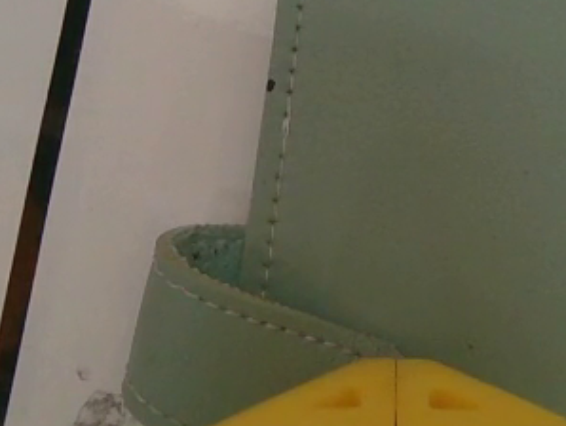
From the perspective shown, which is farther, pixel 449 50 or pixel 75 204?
pixel 75 204

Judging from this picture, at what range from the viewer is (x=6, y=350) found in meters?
0.119

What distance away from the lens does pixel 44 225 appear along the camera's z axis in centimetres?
11.8

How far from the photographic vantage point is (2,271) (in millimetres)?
120

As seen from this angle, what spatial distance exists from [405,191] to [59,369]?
0.189ft

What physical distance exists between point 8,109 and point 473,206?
0.073m

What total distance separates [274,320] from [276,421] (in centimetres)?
1.8

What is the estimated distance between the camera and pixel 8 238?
0.393ft

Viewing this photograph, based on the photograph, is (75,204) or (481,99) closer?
(481,99)

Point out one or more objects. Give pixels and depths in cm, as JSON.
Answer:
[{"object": "strap", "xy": [190, 312], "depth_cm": 9.7}]

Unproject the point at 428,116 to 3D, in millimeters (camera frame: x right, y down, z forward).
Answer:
(19, -12, 96)

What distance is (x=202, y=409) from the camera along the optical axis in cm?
9.8

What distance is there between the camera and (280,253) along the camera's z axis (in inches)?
3.97

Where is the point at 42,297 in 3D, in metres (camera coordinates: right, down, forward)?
(-0.035, 0.012, 0.118)

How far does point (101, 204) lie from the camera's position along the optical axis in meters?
0.116

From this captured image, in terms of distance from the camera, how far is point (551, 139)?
9.2cm

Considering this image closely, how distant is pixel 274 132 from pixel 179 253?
2.0cm
